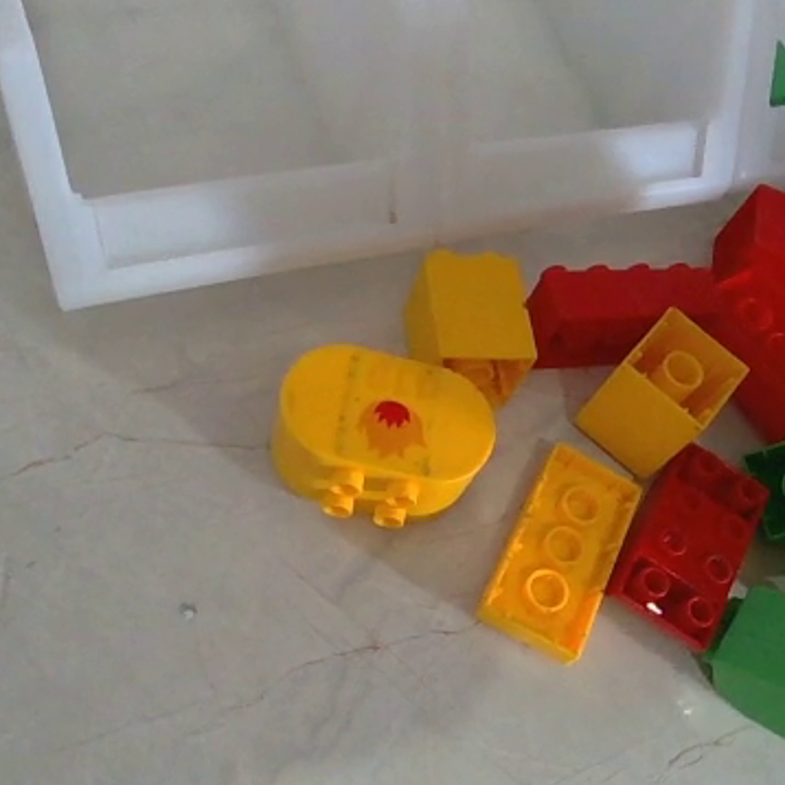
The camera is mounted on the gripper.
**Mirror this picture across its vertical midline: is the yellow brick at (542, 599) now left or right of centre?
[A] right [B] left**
B

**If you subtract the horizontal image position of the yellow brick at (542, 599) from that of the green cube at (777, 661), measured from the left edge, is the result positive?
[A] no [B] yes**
B

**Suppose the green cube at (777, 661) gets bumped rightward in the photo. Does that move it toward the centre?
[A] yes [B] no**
B

